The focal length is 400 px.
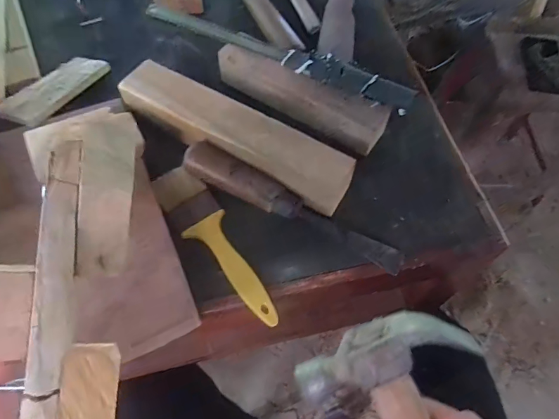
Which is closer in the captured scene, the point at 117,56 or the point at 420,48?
the point at 117,56

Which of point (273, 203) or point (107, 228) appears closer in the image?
point (107, 228)

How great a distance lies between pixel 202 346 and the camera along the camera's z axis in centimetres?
53.5

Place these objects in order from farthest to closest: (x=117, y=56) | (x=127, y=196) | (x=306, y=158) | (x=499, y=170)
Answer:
(x=499, y=170) > (x=117, y=56) > (x=306, y=158) > (x=127, y=196)

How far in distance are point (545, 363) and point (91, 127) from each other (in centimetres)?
128.0

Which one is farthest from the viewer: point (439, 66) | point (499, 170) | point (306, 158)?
point (499, 170)

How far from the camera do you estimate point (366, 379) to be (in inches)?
10.14

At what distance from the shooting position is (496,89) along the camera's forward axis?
0.864 metres

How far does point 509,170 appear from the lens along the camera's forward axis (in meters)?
1.265

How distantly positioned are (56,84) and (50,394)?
365 mm

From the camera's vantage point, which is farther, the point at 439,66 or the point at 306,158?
the point at 439,66

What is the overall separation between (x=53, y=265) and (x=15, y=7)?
504mm

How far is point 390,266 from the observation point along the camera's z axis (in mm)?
356

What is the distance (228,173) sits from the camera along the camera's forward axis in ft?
1.229

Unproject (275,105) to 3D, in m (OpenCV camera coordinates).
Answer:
(-0.004, -0.111, 0.425)

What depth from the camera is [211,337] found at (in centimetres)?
54.2

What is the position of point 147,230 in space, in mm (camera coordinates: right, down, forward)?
(-118, 19, 361)

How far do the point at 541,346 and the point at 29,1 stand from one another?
1330mm

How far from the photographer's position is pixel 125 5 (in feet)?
1.721

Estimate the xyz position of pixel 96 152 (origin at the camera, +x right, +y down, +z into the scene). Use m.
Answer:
(-0.086, -0.027, 0.191)

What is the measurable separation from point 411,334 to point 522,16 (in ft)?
3.538

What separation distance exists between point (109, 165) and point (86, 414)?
112mm

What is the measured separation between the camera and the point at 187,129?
39.6 cm
